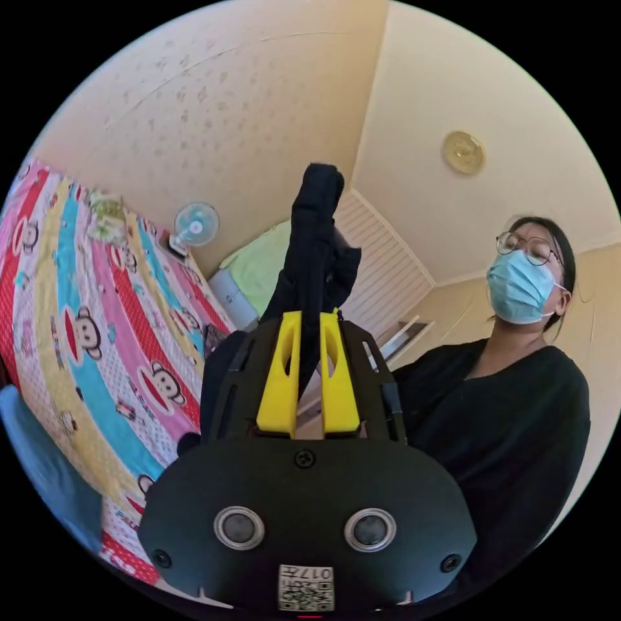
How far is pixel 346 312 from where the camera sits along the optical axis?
7.012 feet

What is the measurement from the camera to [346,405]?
67mm

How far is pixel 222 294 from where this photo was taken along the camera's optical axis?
1.901 m

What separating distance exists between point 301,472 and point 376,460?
23mm

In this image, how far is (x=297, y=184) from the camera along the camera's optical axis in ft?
4.978

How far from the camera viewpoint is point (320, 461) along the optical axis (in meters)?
0.045

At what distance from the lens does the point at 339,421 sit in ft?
0.204

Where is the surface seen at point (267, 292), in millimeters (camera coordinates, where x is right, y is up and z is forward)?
(-503, 258, 1881)

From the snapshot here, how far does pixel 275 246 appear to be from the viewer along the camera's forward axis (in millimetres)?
1921

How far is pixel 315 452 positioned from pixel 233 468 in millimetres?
26

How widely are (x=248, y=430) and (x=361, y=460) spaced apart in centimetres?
4.1

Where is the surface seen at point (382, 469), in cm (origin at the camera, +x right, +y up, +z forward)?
(2.1, -4.7, 4.1)

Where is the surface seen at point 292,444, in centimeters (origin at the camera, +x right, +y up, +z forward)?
(-0.7, -4.0, 4.9)

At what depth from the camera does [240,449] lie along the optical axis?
46 millimetres

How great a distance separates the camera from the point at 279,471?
42 mm
